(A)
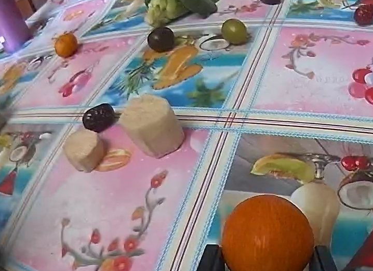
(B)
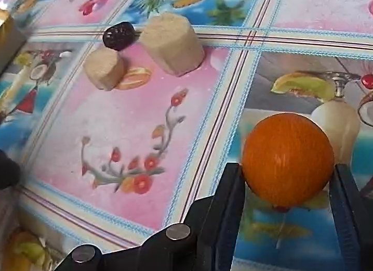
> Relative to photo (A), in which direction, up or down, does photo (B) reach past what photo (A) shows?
down
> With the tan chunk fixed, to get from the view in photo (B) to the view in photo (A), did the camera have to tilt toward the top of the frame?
yes
